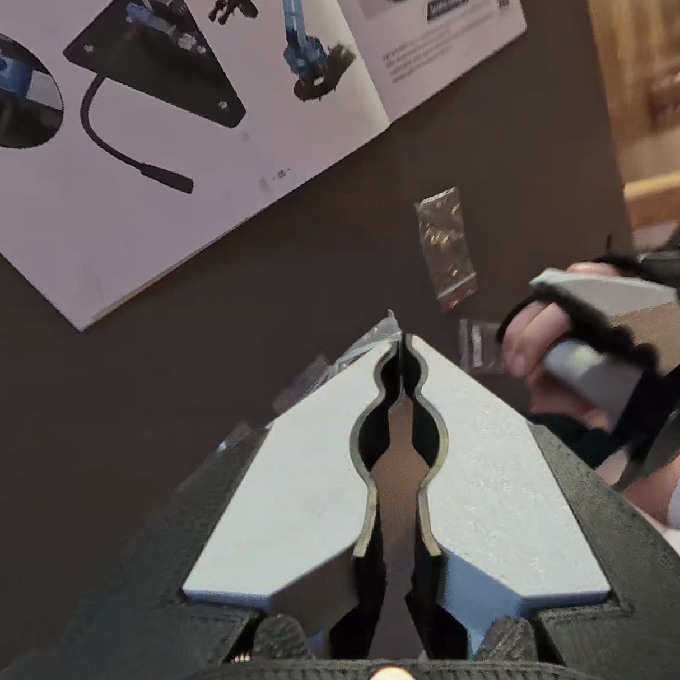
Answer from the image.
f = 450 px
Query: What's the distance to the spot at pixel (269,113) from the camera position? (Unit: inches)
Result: 8.7 inches
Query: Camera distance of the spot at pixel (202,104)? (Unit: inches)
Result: 8.1 inches
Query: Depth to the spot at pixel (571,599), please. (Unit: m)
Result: 0.056 meters
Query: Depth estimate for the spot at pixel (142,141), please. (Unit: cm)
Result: 19.7 centimeters
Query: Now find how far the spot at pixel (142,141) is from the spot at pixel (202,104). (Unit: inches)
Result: 1.2 inches
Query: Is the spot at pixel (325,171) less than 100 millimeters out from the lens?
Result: no
